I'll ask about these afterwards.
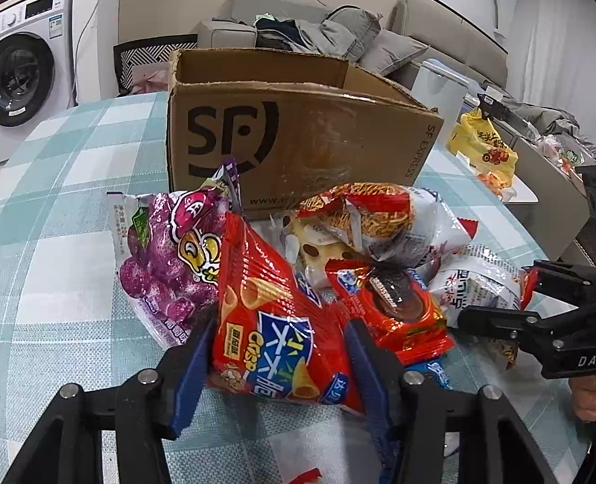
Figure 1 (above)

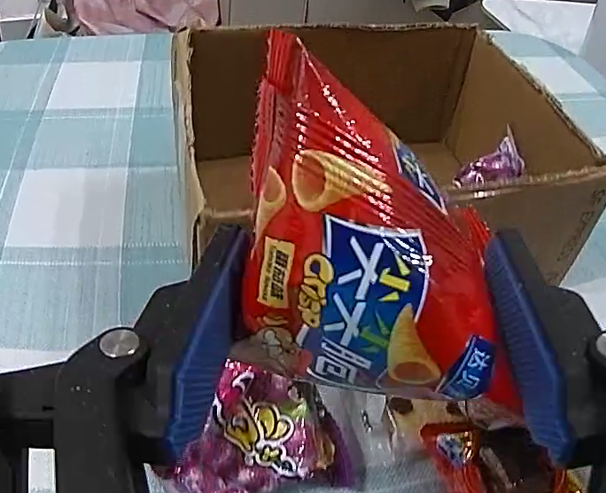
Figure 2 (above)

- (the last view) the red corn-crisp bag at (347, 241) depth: 0.10m
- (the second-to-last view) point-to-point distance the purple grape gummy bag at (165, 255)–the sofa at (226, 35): 1.10m
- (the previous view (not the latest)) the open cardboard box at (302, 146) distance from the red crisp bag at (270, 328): 0.12m
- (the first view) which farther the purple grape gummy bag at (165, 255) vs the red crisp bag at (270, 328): The purple grape gummy bag
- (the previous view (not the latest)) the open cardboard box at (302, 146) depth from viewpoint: 0.17m
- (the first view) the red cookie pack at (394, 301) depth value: 0.14m
